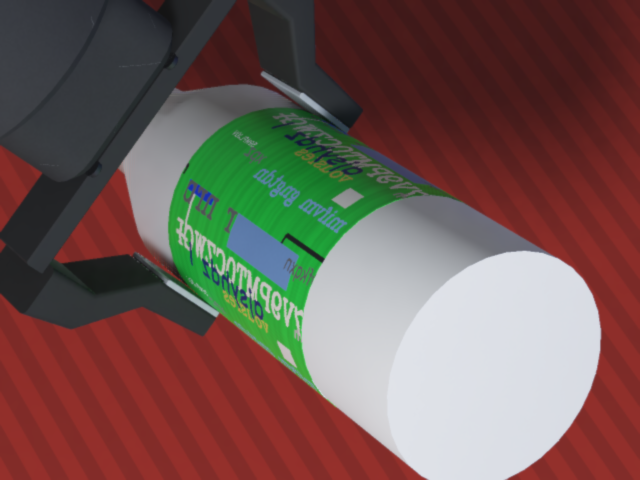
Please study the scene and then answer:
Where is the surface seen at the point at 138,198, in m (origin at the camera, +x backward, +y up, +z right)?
(-0.569, 0.012, -0.051)

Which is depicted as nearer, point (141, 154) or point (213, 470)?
point (141, 154)

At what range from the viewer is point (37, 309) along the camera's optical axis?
0.526m

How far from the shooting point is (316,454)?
68.1 cm

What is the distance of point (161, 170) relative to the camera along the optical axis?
22.00 inches

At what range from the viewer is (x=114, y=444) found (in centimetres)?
68.3

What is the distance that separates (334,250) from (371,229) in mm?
10

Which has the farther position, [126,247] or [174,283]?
[126,247]

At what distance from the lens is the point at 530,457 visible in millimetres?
490

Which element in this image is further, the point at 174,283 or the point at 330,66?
the point at 330,66

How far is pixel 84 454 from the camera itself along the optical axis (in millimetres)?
681

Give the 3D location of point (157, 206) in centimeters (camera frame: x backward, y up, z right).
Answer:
(-55.8, 0.9, -4.5)

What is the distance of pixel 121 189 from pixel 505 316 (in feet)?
0.909

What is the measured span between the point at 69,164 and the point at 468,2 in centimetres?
27.0

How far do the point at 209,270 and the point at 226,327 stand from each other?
0.166m

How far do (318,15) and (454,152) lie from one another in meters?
0.074

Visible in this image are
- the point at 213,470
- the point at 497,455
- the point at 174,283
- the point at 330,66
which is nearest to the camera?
the point at 497,455

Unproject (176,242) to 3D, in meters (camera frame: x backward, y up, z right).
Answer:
(-0.551, -0.001, -0.039)

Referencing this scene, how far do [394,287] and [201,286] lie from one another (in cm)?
9.3

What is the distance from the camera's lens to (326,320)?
0.483 meters

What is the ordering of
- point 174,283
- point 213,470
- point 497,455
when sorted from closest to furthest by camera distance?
point 497,455
point 174,283
point 213,470

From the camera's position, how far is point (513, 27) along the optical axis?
74.7 cm

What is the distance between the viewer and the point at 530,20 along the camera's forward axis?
0.748 metres
